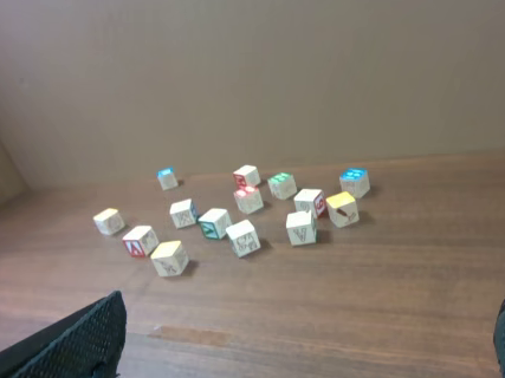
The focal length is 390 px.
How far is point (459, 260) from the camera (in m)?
0.372
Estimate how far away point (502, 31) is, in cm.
49.6
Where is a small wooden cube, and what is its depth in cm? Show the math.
Position in the image: (168, 255)
Opposite edges: (162, 244), (178, 274)
Span in pixels = √((178 - 162)² + (274 - 244)²) = 34 px
Actual span ≈ 4.2 cm
Distance from the camera = focal length · actual span / span in pixels = 390 · 4.2 / 34 = 48.2 cm
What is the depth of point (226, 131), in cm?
69.9
